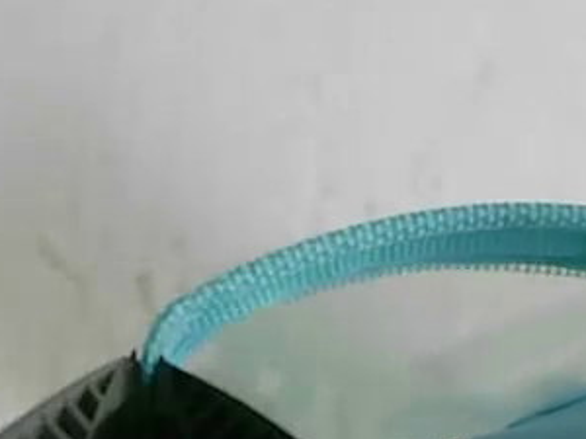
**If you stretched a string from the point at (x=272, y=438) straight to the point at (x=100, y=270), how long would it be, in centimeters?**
19.3 centimetres.

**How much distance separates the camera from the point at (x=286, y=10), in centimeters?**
31.4 centimetres.

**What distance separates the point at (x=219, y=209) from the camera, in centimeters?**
30.2 centimetres.

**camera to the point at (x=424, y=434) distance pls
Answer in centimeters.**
29.6 centimetres.

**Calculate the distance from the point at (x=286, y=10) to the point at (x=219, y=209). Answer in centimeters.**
7.5 centimetres.

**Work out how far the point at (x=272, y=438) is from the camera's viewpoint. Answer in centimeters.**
11.1 centimetres.

